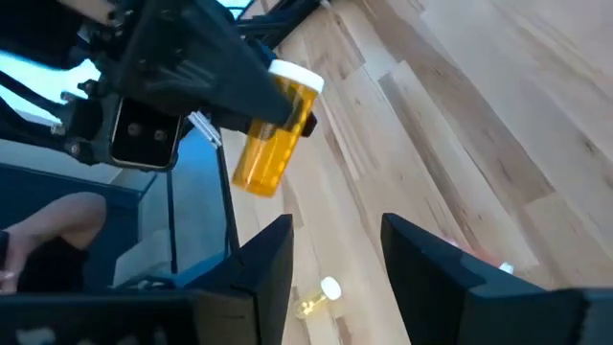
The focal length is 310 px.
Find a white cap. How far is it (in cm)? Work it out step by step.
Pixel: (330, 287)
Edges: (325, 279), (337, 298)
Span in pixels = √((337 - 325)² + (298 - 279)²) = 22 px
Physical span ≈ 2.7 cm
Distance from the camera = focal length × physical span / span in pixels = 310 × 2.7 / 22 = 38.0 cm
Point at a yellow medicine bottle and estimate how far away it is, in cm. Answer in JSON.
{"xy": [269, 162], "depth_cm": 16.5}
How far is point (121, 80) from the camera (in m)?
0.140
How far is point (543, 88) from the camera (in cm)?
30.0
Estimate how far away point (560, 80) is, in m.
0.292
